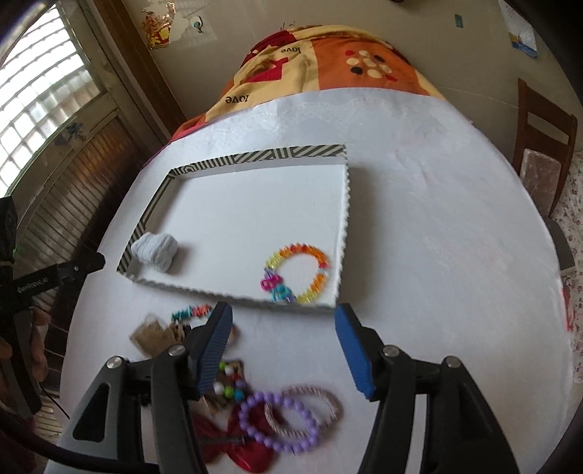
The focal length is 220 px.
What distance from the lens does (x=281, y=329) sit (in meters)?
0.213

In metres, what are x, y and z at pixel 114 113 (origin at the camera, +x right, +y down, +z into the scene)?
(-0.528, -0.428, 0.461)

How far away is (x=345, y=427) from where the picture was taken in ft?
0.476

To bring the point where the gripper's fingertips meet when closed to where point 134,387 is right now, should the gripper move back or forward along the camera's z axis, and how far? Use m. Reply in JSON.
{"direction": "back", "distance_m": 0.071}

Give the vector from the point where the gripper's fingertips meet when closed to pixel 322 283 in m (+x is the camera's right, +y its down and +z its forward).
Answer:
(0.041, -0.002, 0.094)

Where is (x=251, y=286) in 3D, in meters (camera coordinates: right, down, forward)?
(-0.033, 0.042, 0.248)

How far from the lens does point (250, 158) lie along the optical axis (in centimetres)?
33.9

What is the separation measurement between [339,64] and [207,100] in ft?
1.729

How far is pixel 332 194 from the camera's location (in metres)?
0.287

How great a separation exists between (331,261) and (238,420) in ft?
0.625

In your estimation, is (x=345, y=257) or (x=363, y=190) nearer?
(x=345, y=257)

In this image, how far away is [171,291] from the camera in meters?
0.266

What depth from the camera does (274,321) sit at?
0.219 meters

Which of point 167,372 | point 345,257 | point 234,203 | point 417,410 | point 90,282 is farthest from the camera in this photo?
point 90,282

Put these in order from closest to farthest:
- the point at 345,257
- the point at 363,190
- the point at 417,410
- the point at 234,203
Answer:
1. the point at 417,410
2. the point at 345,257
3. the point at 363,190
4. the point at 234,203

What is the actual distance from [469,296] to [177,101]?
1.008m

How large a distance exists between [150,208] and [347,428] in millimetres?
428

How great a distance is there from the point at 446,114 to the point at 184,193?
0.530m

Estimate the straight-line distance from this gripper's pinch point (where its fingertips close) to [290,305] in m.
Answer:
0.066

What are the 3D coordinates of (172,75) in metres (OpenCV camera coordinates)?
(-0.399, -0.639, 0.562)

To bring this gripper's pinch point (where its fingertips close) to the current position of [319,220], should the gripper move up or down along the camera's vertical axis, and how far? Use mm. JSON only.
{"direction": "up", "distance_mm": 72}

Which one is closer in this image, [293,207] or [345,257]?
[345,257]

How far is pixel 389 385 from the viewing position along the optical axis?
57 mm

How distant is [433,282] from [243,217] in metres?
0.253

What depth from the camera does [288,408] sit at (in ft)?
0.550

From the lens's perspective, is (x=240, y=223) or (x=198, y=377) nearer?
(x=198, y=377)

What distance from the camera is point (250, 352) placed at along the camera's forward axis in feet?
0.682
